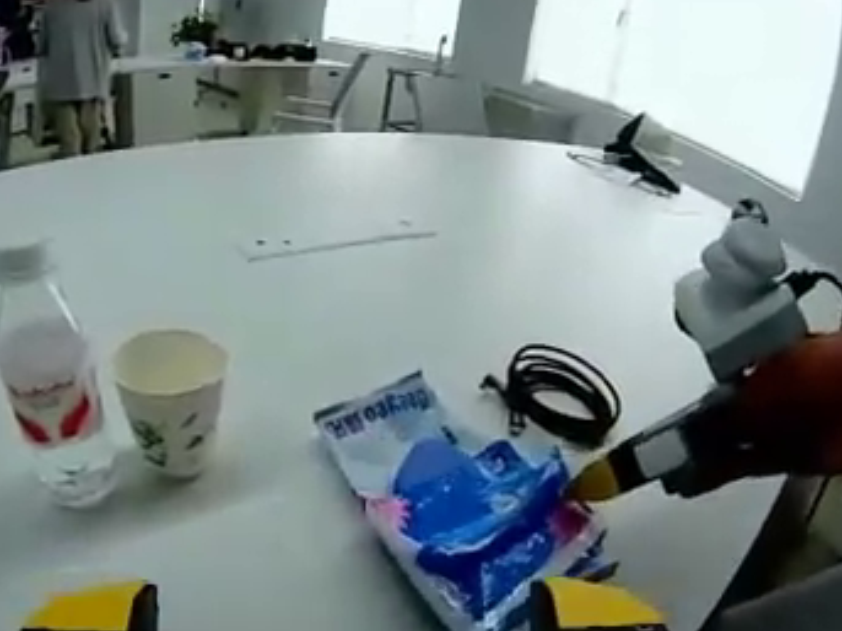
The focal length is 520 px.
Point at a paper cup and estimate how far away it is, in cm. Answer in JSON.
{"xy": [170, 401], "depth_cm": 27.9}
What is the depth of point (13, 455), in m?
0.318
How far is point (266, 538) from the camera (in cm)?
30.2
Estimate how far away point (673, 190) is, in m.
1.459
